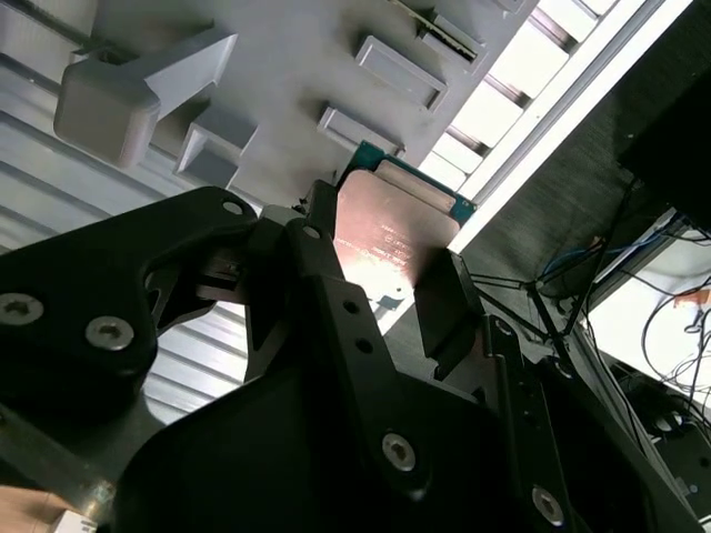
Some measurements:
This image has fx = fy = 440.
Q: Relative to the camera, is the spot at pixel (384, 402) nearer than the cpu at (394, 233)?
A: Yes
Q: Distance between the cpu at (394, 233) and the spot at pixel (206, 341) please
Give it in meters. No need to be exact. Reply in plain English.
A: They're about 0.32 m apart.
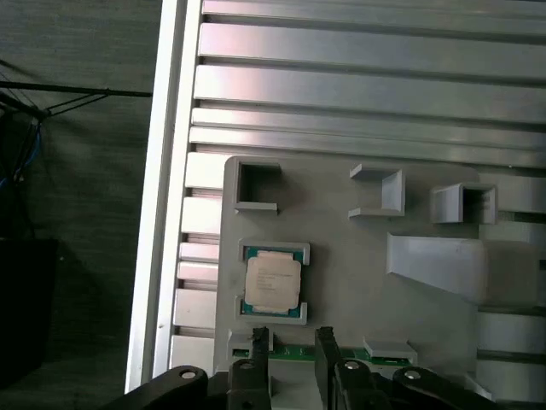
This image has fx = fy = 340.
Q: Relative to the camera, is the spot at pixel (454, 280) nearer than the cpu at (273, 284)?
A: Yes
Q: Distance between the spot at pixel (49, 220) and the cpu at (273, 284) please
Give it in meters. No need to be exact. Reply in plain English.
A: They're about 1.15 m apart.
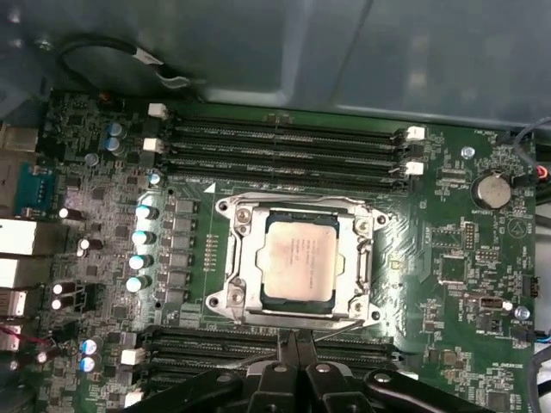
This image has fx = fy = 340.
Q: Relative to the camera, is the spot at pixel (405, 33) nearer than the cpu at (299, 259)?
A: Yes
Q: Distance between the cpu at (299, 259) and the spot at pixel (467, 111) please
Give it in meters. No need to be exact. Reply in plain English.
A: They're about 0.13 m apart.
